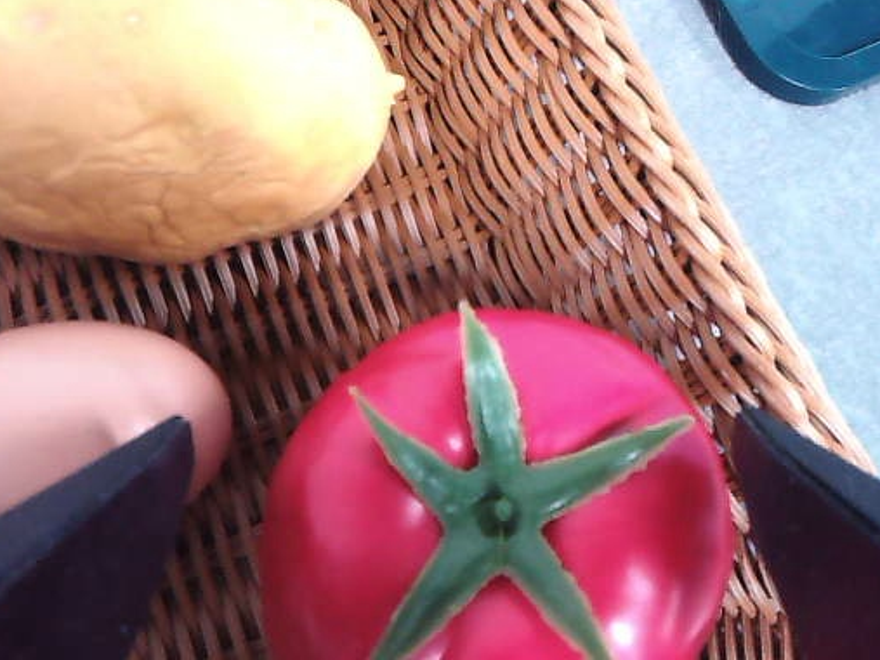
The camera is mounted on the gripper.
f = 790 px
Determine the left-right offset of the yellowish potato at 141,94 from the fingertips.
It comes to 6.0 cm left.
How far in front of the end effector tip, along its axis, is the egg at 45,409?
Something like 1.9 cm.
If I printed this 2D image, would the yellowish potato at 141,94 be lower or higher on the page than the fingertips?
In the 2D image, the yellowish potato at 141,94 appears higher than the fingertips.
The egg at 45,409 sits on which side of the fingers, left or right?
Left, as far as I can tell.
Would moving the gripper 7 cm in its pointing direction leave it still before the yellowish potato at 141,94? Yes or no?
no
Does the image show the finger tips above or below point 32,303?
The finger tips appear below point 32,303 in the image.
